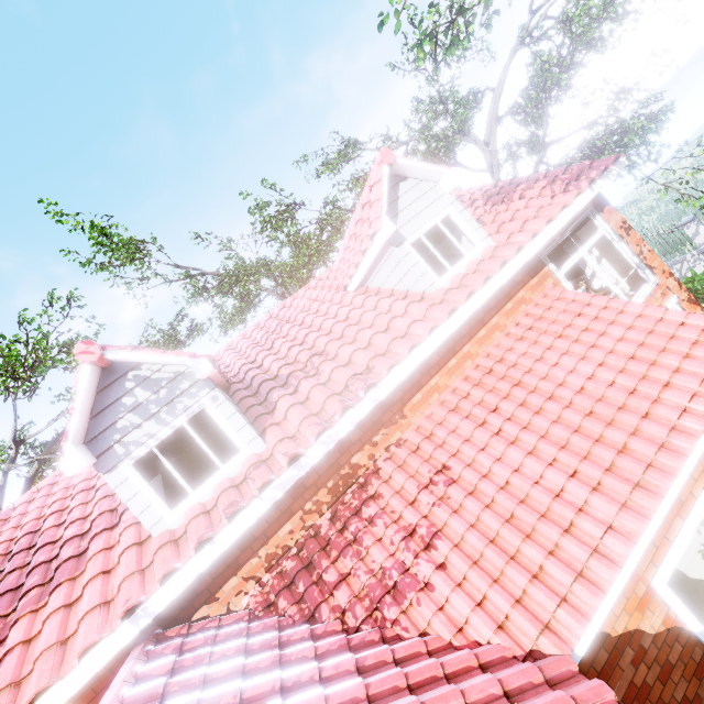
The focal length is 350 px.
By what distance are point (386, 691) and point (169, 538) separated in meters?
3.23

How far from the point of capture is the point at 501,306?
23.2 ft

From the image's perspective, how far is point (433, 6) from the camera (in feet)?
18.1

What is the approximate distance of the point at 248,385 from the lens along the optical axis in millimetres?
7508

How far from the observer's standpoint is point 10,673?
4.20 meters

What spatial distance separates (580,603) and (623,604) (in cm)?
81

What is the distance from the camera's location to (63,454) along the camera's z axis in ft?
15.1

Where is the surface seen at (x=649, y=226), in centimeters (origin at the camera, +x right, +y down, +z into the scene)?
(2053, -869, 2428)

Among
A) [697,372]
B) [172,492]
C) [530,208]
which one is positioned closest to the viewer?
[697,372]

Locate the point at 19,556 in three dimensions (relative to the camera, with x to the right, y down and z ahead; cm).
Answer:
(-592, 363, 627)

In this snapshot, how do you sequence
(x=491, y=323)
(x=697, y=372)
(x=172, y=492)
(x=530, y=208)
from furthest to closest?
1. (x=172, y=492)
2. (x=530, y=208)
3. (x=491, y=323)
4. (x=697, y=372)

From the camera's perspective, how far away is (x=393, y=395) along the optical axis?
6.17 m

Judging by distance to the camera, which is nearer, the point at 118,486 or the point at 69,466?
the point at 69,466

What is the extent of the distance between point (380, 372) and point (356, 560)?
2.67 m

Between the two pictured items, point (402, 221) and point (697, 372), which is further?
point (402, 221)

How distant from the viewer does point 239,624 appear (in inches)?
184

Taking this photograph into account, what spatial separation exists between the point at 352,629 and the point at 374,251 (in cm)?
610

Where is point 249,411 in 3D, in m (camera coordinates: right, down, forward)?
(-1.89, 1.10, 6.46)

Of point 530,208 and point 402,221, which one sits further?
point 530,208

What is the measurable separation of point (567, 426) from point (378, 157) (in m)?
5.67

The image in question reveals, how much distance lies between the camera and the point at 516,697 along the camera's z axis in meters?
3.11

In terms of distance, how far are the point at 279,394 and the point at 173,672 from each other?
3795 millimetres

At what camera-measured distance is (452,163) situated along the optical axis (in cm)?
1636
